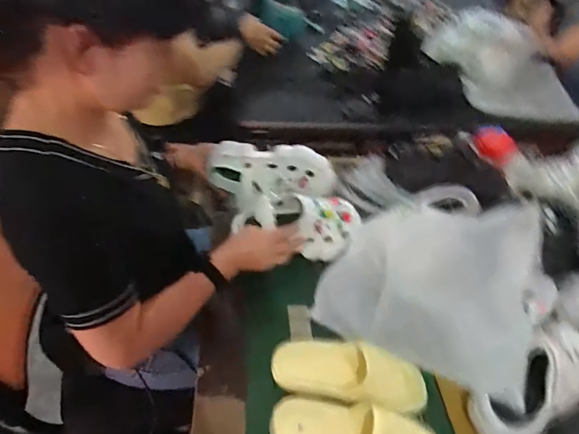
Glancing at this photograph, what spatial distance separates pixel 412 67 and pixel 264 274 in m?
0.769

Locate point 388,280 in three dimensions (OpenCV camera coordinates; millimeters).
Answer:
(173, 111, 735)

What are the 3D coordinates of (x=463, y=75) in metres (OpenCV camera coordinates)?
(0.482, -0.390, 1.164)

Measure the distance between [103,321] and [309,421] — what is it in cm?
33.9

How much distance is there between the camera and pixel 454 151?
0.960 metres

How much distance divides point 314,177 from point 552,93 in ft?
2.667

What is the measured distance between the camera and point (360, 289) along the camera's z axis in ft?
2.463

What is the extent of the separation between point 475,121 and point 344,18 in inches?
24.31

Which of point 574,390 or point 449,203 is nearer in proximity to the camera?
point 574,390

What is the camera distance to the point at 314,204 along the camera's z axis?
32.21 inches

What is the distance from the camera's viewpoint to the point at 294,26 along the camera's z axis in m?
1.261

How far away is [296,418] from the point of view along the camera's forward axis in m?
0.639

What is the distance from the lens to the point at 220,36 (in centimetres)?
88.6

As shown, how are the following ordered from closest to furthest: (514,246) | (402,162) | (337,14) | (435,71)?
(514,246), (402,162), (435,71), (337,14)

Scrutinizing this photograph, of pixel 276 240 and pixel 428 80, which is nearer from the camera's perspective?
pixel 276 240

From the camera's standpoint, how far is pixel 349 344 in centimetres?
71.0

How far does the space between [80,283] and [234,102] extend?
26.53 inches

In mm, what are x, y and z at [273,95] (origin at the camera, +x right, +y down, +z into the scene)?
(-49, -376, 1300)

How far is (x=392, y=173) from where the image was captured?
3.080 ft

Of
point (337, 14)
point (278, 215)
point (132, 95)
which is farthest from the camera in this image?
point (337, 14)

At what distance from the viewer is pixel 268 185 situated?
0.872 meters

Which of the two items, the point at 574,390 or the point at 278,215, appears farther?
the point at 278,215

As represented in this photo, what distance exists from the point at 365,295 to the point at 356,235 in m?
0.161
